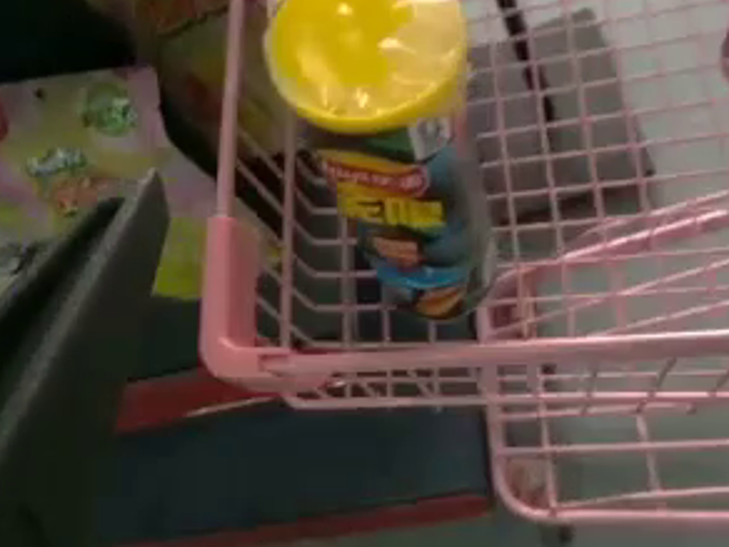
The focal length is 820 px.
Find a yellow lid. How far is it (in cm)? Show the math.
Location: (370, 26)
Edge pixels: (273, 71), (462, 17)
Size in the image = sqrt((462 - 273)^2 + (71 - 17)^2) = 197 px
Real size: about 6.6 cm
Depth = focal length * real size / size in the image = 820 * 6.6 / 197 = 27.5 cm
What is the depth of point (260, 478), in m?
0.965
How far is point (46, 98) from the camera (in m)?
0.489
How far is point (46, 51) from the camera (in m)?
0.695
